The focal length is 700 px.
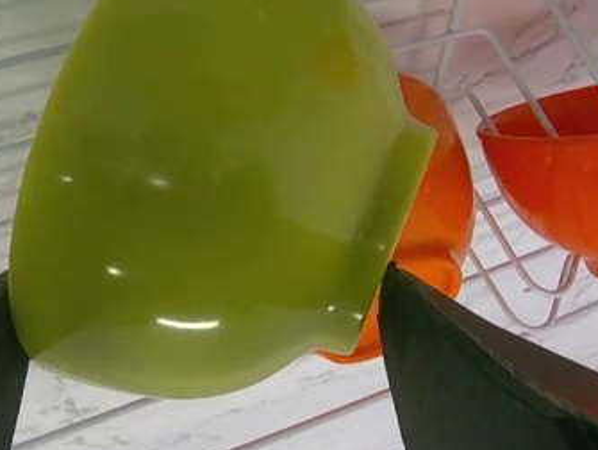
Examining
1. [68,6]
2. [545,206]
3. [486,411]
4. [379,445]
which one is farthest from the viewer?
[379,445]

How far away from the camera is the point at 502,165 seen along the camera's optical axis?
24.1 centimetres

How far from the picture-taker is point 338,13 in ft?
0.43

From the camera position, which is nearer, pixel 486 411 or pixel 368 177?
pixel 486 411

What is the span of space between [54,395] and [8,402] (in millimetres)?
225

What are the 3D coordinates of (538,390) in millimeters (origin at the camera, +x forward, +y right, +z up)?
(87, 28, -19)

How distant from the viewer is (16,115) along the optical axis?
0.21 meters

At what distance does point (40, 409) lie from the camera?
33.8cm

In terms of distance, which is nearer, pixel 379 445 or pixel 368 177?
pixel 368 177

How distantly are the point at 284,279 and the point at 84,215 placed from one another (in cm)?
3.7

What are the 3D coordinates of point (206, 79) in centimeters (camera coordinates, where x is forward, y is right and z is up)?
(11.5, -1.6, 2.4)

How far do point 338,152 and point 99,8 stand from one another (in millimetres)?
49

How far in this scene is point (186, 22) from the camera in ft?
0.38

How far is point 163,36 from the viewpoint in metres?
0.11

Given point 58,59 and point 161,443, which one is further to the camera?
point 161,443

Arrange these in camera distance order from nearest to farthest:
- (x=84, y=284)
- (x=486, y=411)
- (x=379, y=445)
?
(x=486, y=411), (x=84, y=284), (x=379, y=445)

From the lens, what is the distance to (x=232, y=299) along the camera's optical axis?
121 mm

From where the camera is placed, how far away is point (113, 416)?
1.226 feet

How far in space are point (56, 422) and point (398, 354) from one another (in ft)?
0.89

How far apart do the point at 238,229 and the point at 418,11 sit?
0.553 feet

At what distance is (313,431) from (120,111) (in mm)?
439

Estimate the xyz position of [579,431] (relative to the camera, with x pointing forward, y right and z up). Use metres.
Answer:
(0.073, 0.027, -0.020)

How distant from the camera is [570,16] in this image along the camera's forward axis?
0.30 metres
